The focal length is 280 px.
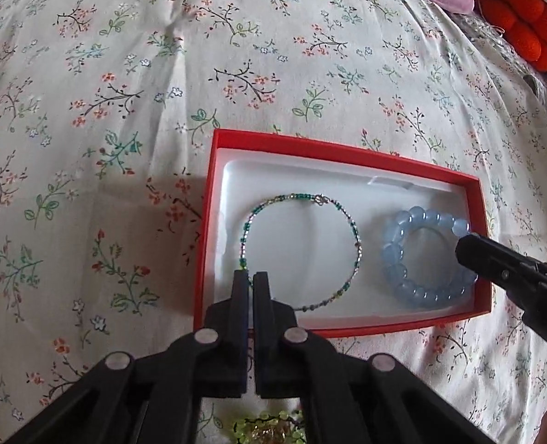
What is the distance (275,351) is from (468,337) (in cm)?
20.7

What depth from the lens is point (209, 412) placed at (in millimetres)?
133

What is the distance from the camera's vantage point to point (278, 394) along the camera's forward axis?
6.5cm

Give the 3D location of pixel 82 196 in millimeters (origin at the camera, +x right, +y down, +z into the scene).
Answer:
(-119, -15, 148)

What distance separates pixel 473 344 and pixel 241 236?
221mm

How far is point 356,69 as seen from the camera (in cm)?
24.4

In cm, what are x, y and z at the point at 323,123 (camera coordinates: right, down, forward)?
(4.1, -7.9, 21.5)

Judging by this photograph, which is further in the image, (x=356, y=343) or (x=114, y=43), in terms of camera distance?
(x=114, y=43)

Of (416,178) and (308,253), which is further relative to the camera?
(416,178)

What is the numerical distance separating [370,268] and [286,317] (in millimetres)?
70

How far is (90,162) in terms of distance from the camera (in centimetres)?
15.7

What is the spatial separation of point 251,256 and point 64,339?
4.79 inches

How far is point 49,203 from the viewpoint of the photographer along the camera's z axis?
0.14m

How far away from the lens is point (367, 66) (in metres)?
0.25

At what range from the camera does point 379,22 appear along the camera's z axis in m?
0.27

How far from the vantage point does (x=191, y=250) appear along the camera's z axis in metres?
0.16

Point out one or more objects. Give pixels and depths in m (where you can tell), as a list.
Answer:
- thin beaded bracelet (299, 254)
- red box (345, 151): 0.144 m

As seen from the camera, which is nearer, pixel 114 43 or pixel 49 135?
pixel 49 135
